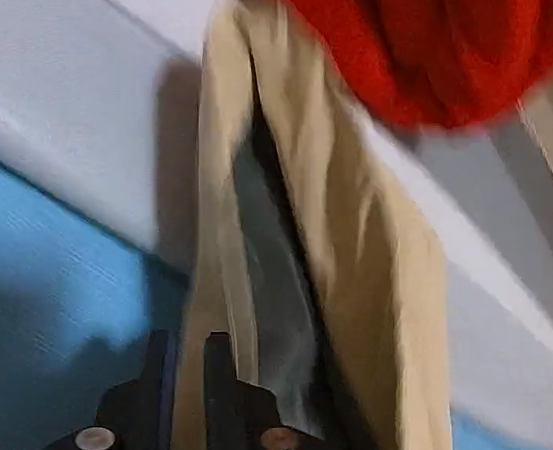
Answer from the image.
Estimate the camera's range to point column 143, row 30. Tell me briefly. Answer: The camera sees point column 143, row 30 at a depth of 0.194 m.
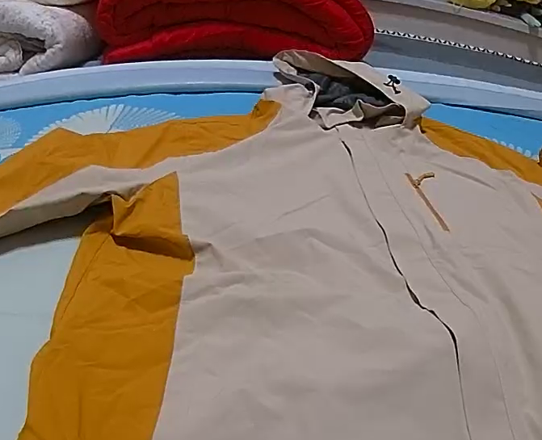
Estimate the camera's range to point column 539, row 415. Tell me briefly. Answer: The camera sees point column 539, row 415 at a depth of 0.305 m.
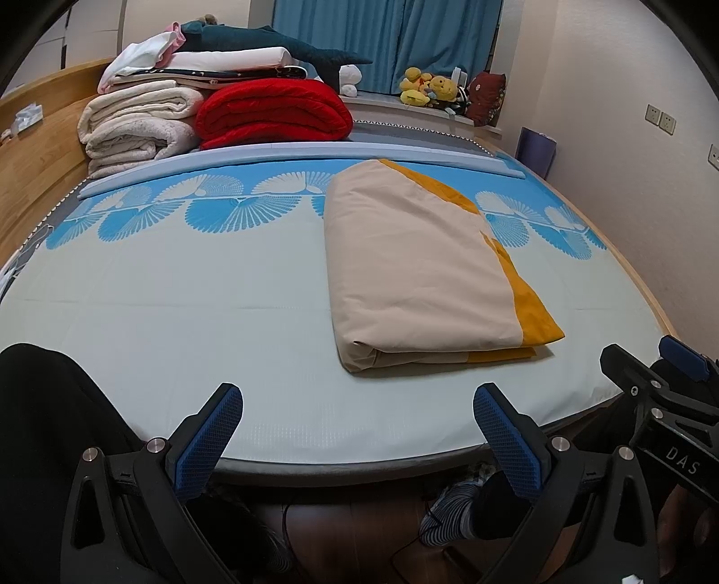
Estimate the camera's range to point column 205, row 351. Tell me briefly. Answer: The camera sees point column 205, row 351 at a depth of 0.291 m.
